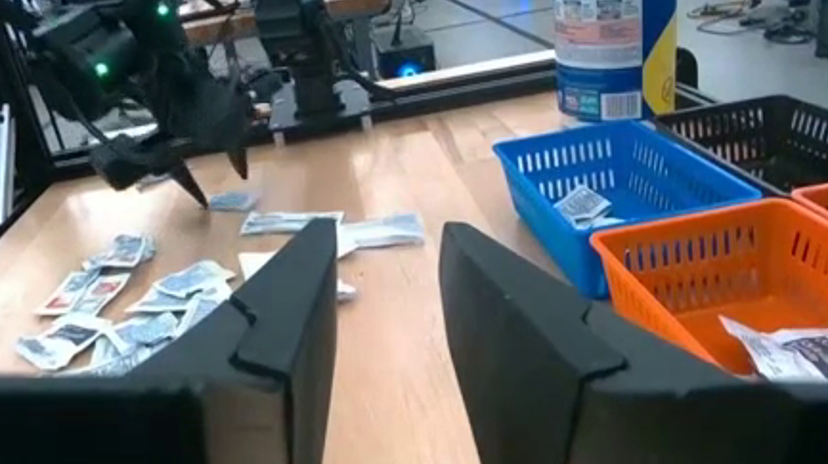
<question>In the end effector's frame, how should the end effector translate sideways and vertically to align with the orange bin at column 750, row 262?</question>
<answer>Go 22.9 cm right and 12.5 cm down.</answer>
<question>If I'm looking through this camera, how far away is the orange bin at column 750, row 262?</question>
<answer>Depth: 35.4 cm.</answer>
